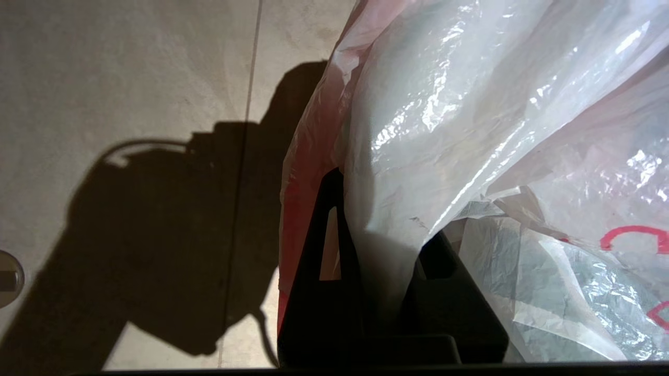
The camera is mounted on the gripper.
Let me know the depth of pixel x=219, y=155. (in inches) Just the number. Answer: 13.8
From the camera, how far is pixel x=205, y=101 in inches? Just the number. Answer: 13.7
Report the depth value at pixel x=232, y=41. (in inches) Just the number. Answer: 13.8
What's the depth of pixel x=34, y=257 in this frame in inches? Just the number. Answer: 12.9
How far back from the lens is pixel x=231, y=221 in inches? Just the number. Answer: 13.9
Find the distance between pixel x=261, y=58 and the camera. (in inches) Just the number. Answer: 14.0
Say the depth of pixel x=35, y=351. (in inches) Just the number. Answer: 13.0
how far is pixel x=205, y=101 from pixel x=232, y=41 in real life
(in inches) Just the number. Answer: 2.7
